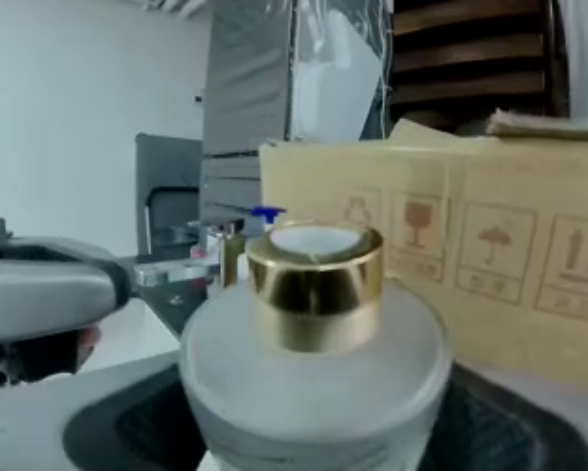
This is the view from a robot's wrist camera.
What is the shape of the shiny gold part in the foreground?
A short cylinder

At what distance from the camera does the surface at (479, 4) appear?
45.0 inches

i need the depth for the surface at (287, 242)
2.5 inches

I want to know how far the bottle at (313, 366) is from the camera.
2.2 inches

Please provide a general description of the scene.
A frosted, pale container with a shiny gold neck or cap stands prominently in the foreground. Behind it on the right is a tan cardboard carton printed with handling symbols, while several small items and a grey chair-like object appear further back on the left. The background also includes a pale wall, grey panels and dark brown wooden slats.

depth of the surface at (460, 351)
8.3 inches

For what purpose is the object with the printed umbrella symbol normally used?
Packing and shipping goods

